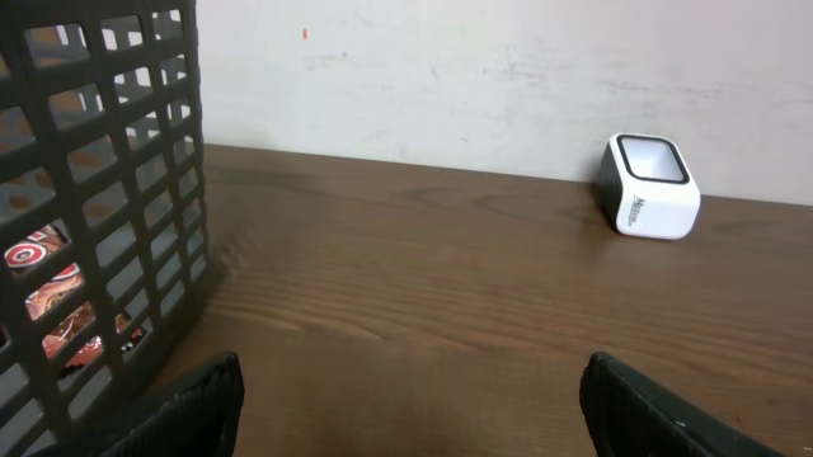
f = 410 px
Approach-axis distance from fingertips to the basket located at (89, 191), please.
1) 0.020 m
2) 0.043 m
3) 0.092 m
3

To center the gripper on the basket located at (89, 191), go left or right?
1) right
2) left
2

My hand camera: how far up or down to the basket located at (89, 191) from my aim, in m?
up 0.010 m

